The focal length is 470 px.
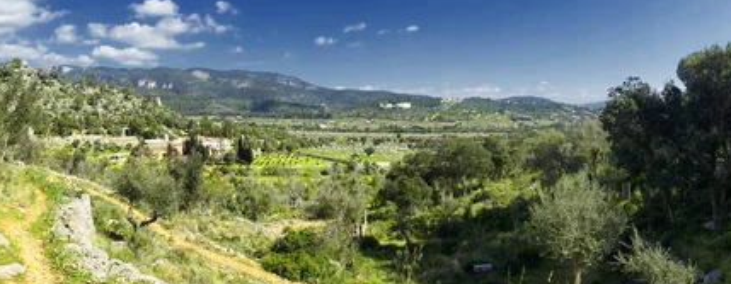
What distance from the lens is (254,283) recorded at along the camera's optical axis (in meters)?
19.1

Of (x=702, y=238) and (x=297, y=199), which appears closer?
(x=702, y=238)

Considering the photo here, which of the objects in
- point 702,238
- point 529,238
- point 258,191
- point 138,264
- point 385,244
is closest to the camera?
point 138,264

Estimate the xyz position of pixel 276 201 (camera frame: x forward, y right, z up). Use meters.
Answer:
(62.01, -11.31, -7.65)

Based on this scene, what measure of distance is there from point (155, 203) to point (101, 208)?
367 cm

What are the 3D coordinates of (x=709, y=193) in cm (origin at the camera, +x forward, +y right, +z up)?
(2175, 1651, -245)

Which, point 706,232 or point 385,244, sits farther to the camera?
point 385,244

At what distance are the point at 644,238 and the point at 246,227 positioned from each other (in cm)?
2725

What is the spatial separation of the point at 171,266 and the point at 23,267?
19.5 feet

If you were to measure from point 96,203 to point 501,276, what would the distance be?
1974 centimetres

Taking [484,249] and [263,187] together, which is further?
[263,187]

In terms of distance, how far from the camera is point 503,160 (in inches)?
2210

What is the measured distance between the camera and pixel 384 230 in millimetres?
39224

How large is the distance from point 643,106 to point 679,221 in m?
6.14

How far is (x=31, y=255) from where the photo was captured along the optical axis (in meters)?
11.1

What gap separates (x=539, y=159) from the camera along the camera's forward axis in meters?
54.4

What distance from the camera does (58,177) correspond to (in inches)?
1072

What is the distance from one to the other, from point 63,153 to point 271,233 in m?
47.1

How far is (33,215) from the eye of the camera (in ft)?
50.9

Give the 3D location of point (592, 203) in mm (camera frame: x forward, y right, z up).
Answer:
(15439, 7600, -2048)

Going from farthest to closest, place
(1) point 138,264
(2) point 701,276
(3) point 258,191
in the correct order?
(3) point 258,191
(2) point 701,276
(1) point 138,264

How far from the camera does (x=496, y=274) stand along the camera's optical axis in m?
24.4

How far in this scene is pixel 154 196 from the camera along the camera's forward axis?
81.8 feet
